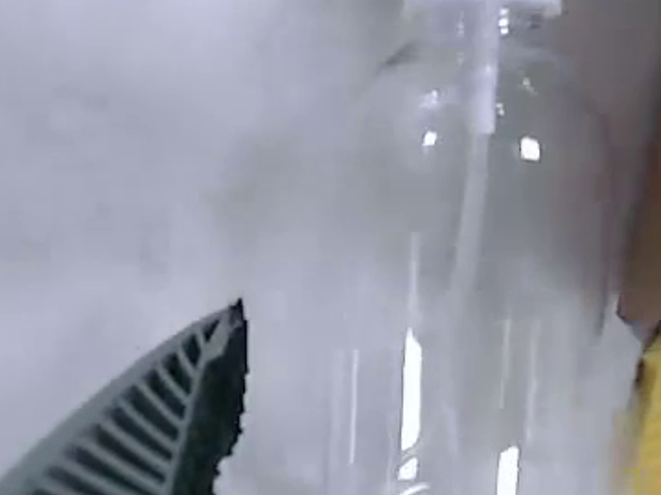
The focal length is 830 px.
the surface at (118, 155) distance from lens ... 15 centimetres
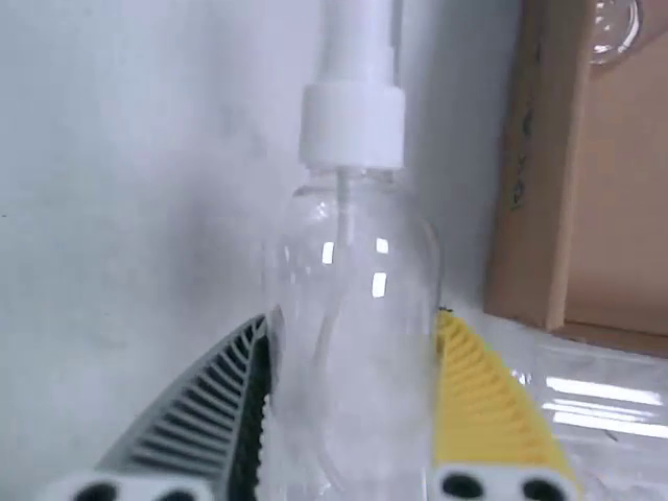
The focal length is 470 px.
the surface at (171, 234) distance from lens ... 18 centimetres
